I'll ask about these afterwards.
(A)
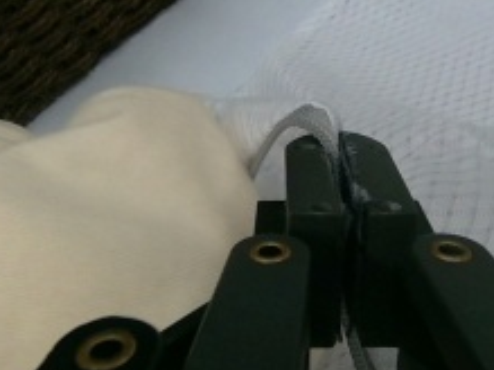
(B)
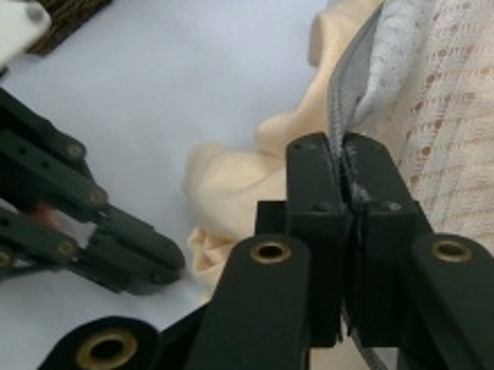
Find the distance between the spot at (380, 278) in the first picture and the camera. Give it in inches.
About 3.2 inches from the camera.
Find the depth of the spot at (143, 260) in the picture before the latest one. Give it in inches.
The depth is 7.0 inches.
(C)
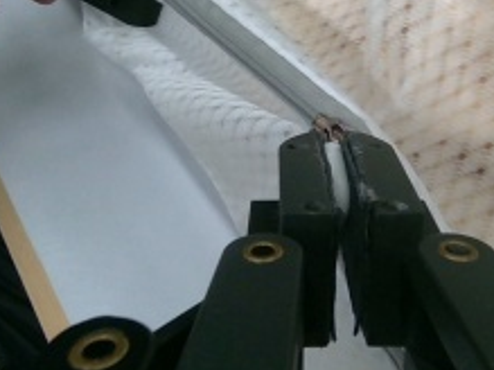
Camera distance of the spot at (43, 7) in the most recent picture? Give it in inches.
Depth: 14.1 inches.
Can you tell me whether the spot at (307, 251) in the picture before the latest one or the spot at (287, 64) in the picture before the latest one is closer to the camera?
The spot at (307, 251) in the picture before the latest one sits closer.
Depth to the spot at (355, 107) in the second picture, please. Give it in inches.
Roughly 4.5 inches from the viewpoint.
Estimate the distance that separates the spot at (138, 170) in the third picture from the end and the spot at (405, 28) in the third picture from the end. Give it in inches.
~6.5 inches
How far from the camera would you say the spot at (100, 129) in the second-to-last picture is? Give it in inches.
11.5 inches or so.
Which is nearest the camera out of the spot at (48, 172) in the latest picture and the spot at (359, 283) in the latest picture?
The spot at (359, 283) in the latest picture is in front.
